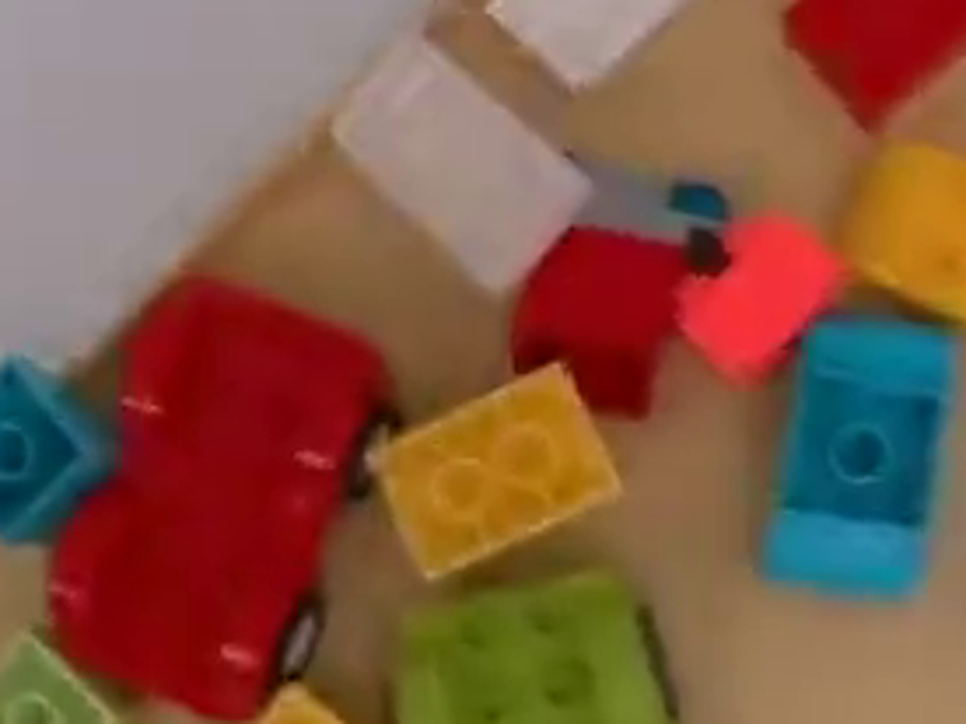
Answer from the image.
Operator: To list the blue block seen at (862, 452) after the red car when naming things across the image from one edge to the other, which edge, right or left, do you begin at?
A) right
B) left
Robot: B
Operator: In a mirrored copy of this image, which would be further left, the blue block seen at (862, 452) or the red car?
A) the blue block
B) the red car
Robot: A
